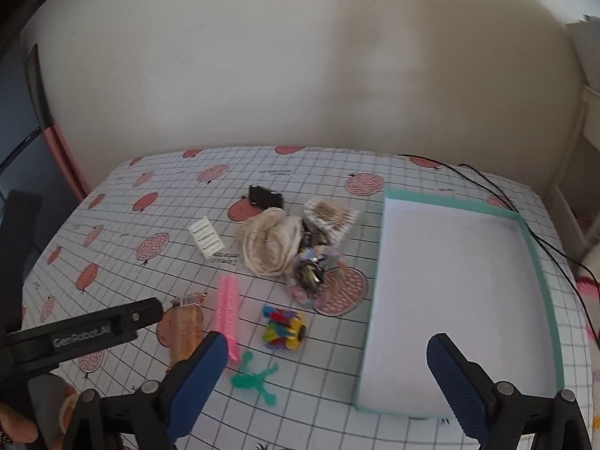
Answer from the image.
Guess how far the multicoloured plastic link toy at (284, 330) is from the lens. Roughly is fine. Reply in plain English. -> Measured from the camera, the multicoloured plastic link toy at (284, 330) is 24 centimetres away.
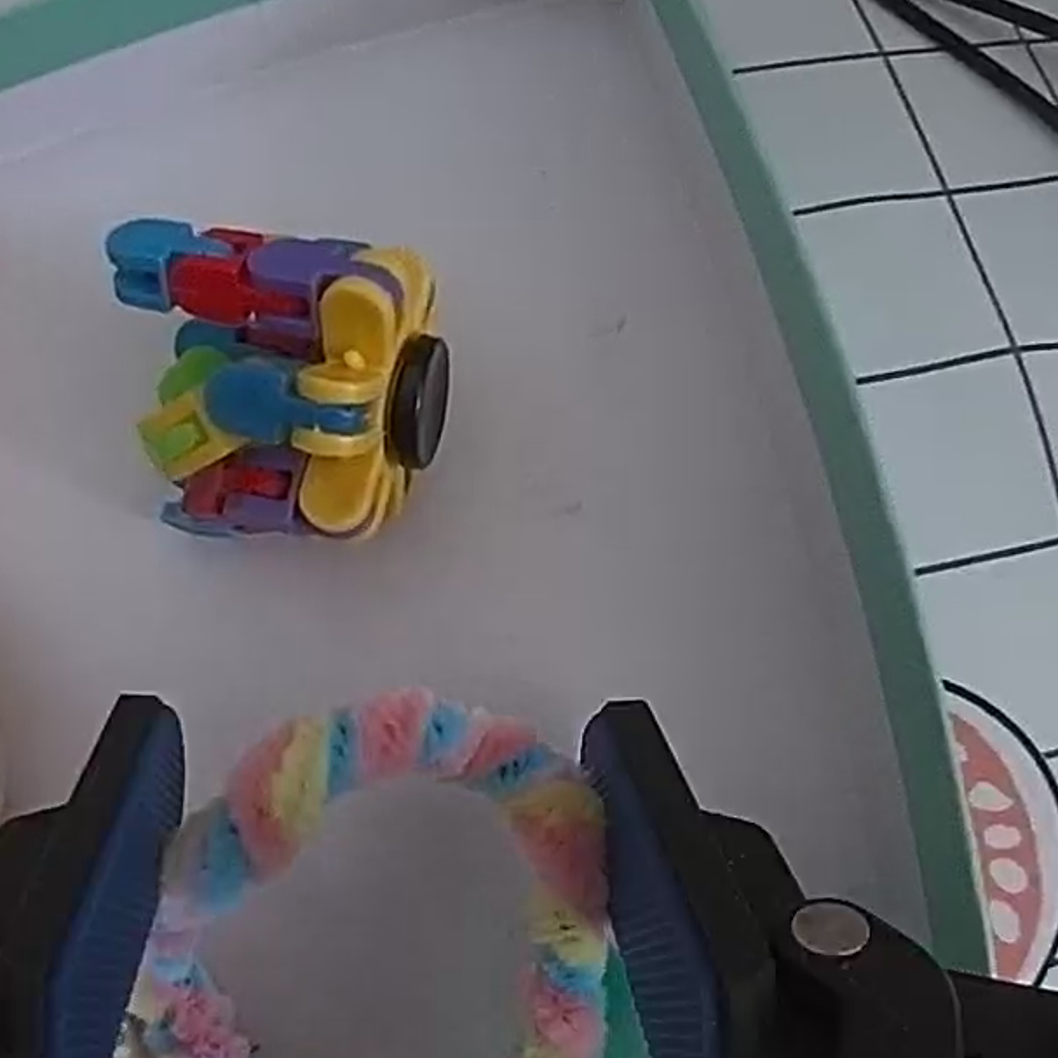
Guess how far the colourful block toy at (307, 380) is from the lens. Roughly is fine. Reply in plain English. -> Measured from the camera, the colourful block toy at (307, 380) is 12 centimetres away.
